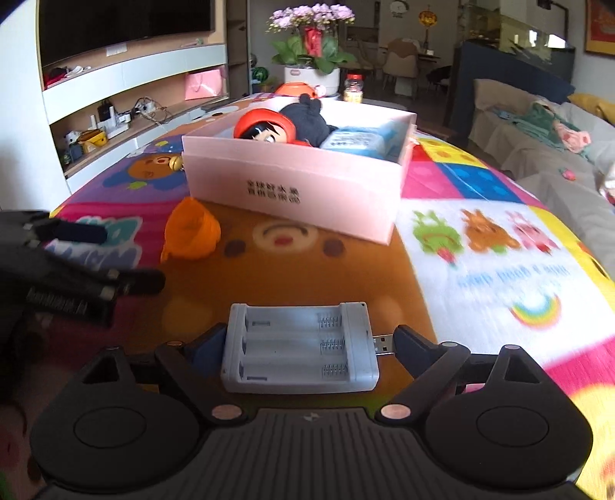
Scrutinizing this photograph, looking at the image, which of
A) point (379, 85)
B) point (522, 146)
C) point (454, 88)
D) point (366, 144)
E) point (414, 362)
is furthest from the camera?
point (379, 85)

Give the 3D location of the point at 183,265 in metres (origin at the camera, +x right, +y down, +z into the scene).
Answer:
(-0.098, 0.004, 0.205)

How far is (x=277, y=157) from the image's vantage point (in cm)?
21.0

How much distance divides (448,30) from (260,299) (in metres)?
5.95

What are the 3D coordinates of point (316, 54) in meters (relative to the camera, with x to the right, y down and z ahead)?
(0.021, -0.908, 1.033)

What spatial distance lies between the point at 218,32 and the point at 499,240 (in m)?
2.77

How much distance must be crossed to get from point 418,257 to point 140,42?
2.28 m

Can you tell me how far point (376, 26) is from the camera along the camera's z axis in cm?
424.2

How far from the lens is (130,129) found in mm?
1542

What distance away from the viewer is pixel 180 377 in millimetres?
68

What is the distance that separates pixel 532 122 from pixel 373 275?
152.7 cm

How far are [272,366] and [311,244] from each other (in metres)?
0.12

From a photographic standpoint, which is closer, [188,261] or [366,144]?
[188,261]

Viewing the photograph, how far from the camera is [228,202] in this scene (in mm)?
257

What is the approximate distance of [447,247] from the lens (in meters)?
0.23

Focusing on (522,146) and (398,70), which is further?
(398,70)

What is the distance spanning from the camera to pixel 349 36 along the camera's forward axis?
4.55 metres

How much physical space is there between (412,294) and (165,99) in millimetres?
2557

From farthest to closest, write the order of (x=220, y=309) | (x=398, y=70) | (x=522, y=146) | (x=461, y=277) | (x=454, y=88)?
1. (x=398, y=70)
2. (x=454, y=88)
3. (x=522, y=146)
4. (x=461, y=277)
5. (x=220, y=309)

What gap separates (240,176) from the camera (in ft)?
0.77

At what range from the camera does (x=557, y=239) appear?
0.748 ft

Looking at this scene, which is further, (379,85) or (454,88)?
(379,85)

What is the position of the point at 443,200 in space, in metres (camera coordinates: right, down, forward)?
(0.141, -0.063, 0.280)
